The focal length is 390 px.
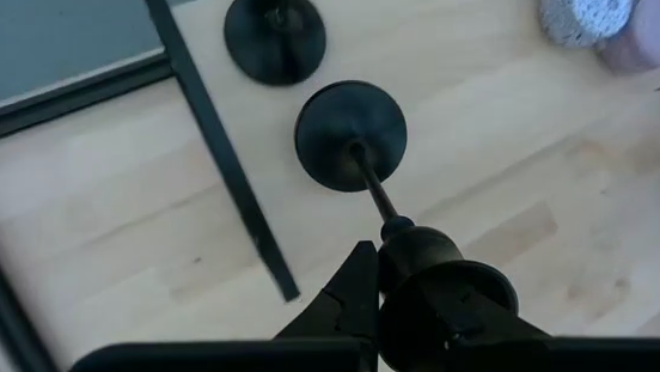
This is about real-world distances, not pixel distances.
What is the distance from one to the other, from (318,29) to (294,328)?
245 mm

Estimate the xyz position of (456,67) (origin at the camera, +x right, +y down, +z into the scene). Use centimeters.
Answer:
(10.0, -9.4, 30.2)

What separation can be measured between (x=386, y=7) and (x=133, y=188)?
28.6cm

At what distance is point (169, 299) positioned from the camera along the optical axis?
1.273 ft

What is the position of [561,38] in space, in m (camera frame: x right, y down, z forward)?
(0.192, -0.122, 0.311)

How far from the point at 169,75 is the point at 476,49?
0.286 meters

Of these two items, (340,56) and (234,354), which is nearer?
(234,354)

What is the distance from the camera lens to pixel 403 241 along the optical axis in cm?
9.9

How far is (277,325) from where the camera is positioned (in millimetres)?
414

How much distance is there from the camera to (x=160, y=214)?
0.387 metres

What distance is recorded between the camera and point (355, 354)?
35 millimetres

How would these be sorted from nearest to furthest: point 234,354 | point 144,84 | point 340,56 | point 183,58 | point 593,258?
1. point 234,354
2. point 183,58
3. point 340,56
4. point 144,84
5. point 593,258

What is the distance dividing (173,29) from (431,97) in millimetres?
185

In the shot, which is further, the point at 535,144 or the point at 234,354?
the point at 535,144

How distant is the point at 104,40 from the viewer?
111.1 cm

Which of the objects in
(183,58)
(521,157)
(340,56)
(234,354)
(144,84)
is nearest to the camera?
(234,354)

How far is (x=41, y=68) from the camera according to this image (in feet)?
3.545

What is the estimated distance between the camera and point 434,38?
298 mm

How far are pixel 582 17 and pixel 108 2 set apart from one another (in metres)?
1.224

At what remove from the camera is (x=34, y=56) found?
1075 mm

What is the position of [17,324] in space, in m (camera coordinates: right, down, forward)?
(-0.273, 0.121, 0.345)

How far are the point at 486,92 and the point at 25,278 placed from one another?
437 millimetres
